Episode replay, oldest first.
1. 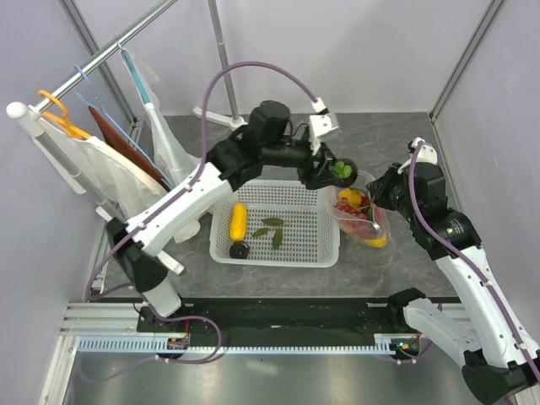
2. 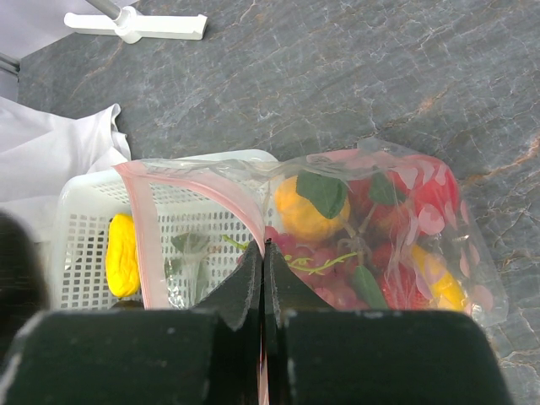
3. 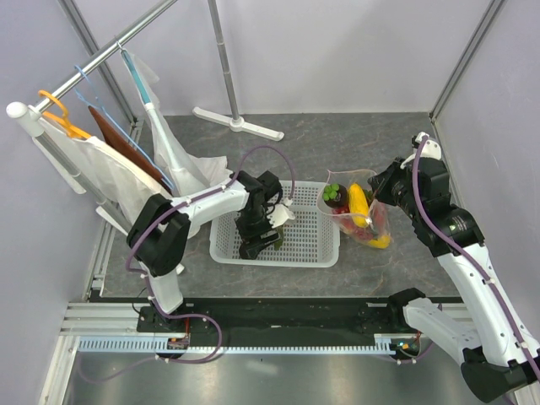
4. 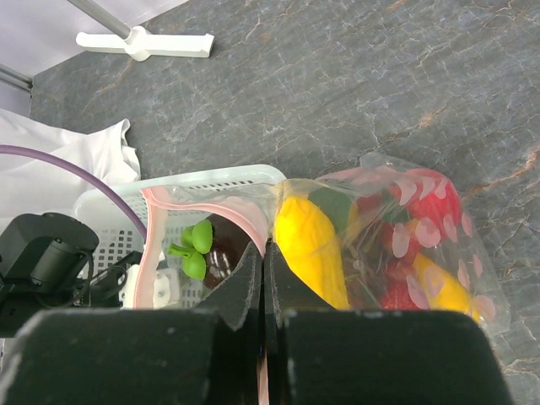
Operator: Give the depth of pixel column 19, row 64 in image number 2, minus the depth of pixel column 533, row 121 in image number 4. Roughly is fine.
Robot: 17 in
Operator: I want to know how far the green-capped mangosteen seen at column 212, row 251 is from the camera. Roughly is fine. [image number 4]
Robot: Approx. 9 in
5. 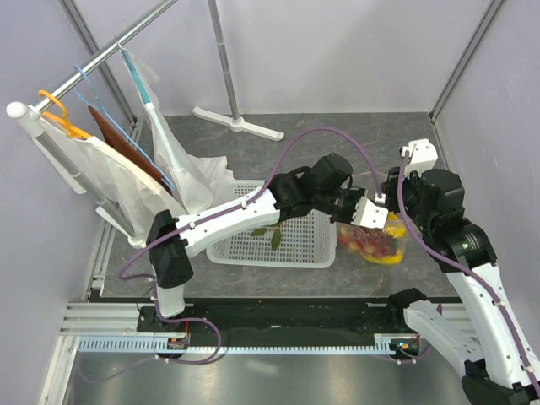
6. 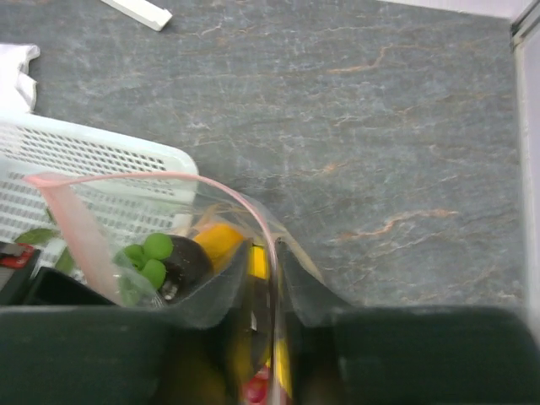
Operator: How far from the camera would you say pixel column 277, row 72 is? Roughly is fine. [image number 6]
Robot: Approx. 21 in
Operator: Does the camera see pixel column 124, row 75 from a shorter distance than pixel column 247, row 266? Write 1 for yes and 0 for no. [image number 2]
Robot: 0
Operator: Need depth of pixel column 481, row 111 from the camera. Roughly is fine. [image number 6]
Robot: Approx. 20 in
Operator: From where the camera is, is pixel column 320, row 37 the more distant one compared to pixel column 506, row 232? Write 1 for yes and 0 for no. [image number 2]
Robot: 1
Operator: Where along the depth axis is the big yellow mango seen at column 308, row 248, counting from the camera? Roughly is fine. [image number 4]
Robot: Approx. 8 in
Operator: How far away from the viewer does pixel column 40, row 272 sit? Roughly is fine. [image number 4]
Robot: Approx. 11 in
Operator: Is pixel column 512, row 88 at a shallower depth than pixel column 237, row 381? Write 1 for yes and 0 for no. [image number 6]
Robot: 0
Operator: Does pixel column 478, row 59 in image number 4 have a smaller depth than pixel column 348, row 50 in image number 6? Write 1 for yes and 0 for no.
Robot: 1
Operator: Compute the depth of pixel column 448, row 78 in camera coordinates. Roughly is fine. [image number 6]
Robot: Approx. 20 in
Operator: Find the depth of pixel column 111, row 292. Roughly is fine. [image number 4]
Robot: Approx. 15 in
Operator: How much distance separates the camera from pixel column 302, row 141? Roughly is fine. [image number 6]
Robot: Approx. 19 in
